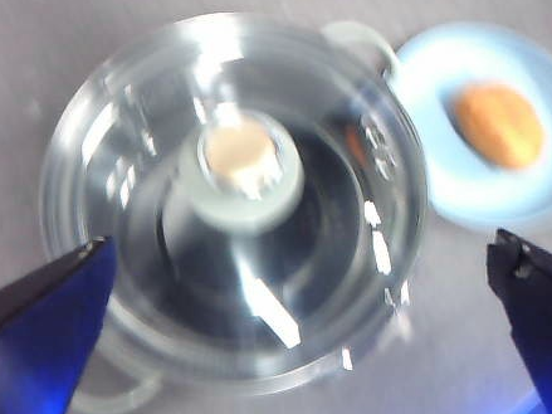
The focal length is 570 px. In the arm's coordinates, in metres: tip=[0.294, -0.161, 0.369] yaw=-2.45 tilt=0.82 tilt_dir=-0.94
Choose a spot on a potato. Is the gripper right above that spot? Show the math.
Potato: pixel (497, 122)
Spot straight below the gripper: (281, 353)
Error right in the image ≈ 0.188 m
Error up in the image ≈ 0.194 m
Image right, in the arm's axes = (cos(yaw), sin(yaw)) = (cos(-2.45), sin(-2.45)) = (-0.770, -0.638)
Image up, in the arm's axes = (-sin(yaw), cos(yaw)) = (0.638, -0.770)
Move = error right × image right + error up × image up = 0.188 × (-0.770, -0.638) + 0.194 × (0.638, -0.770) = (-0.021, -0.269) m
New position = tip + move = (0.294, -0.161) + (-0.021, -0.269) = (0.273, -0.430) m
Length of the move = √((-0.021)² + (-0.269)²) = 0.270 m
Lined up (within 0.02 m)? 0.270 ≥ 0.02, so no
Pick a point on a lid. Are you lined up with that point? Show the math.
Lid: pixel (230, 199)
Spot straight below the gripper: (281, 353)
Error right in the image ≈ -0.030 m
Error up in the image ≈ 0.074 m
Image right, in the arm's axes = (cos(yaw), sin(yaw)) = (cos(-2.45), sin(-2.45)) = (-0.770, -0.638)
Image up, in the arm's axes = (-sin(yaw), cos(yaw)) = (0.638, -0.770)
Move = error right × image right + error up × image up = -0.030 × (-0.770, -0.638) + 0.074 × (0.638, -0.770) = (0.070, -0.038) m
New position = tip + move = (0.294, -0.161) + (0.070, -0.038) = (0.364, -0.199) m
Length of the move = √(0.070² + (-0.038)²) = 0.080 m
Lined up (within 0.02 m)? 0.080 ≥ 0.02, so no
